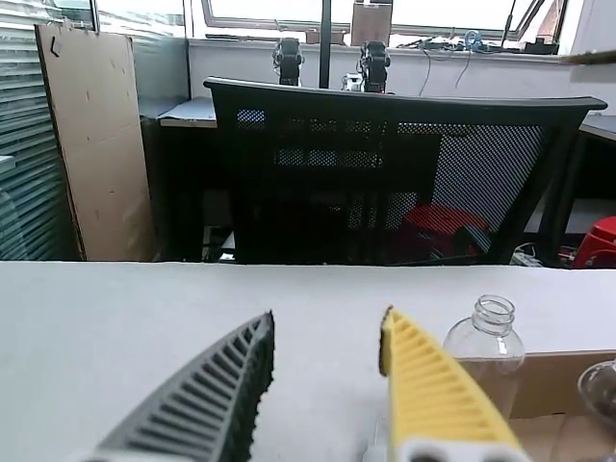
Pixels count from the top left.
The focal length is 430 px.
The box at (564, 380) and point (205, 341) differ in depth, and the closer of them is the box at (564, 380).
The capless bottle at (493, 343) and point (301, 185) differ in depth, and the closer of them is the capless bottle at (493, 343).
Point (437, 392) and point (581, 440) differ in depth, and the closer of them is point (437, 392).
Point (374, 406) and point (130, 216) differ in depth, and the closer of them is point (374, 406).
Measured from the camera, point (82, 21) is 41.3 inches away.
Straight-line distance, the box at (564, 380) to the capless bottle at (493, 343): 4.2 inches.
